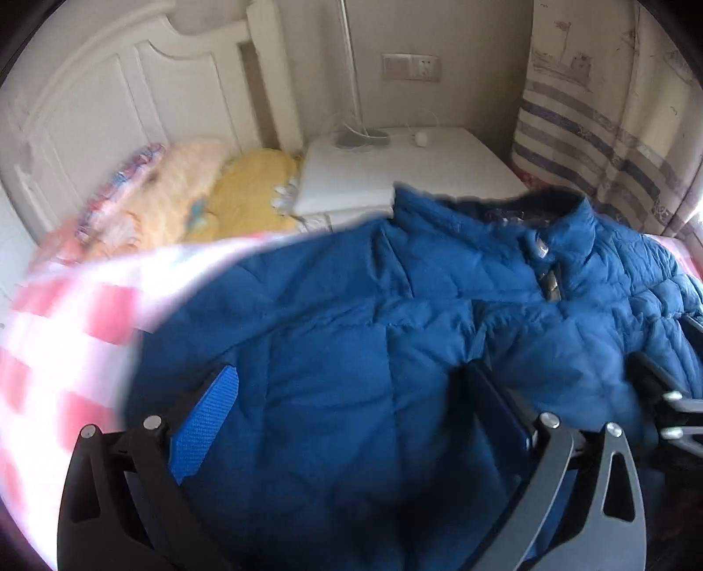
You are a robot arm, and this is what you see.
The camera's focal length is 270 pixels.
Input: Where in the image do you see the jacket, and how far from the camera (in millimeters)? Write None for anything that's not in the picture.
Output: x=351, y=333, 138 millimetres
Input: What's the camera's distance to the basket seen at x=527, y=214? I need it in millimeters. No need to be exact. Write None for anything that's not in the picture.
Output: None
